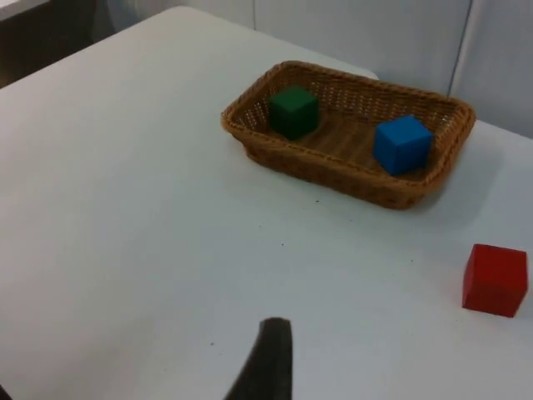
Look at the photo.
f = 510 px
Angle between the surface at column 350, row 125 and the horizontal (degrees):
1 degree
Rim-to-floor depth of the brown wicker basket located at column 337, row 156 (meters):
0.06 m
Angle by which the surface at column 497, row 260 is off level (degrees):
0 degrees
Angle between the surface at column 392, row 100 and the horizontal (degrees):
72 degrees
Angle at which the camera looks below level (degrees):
44 degrees
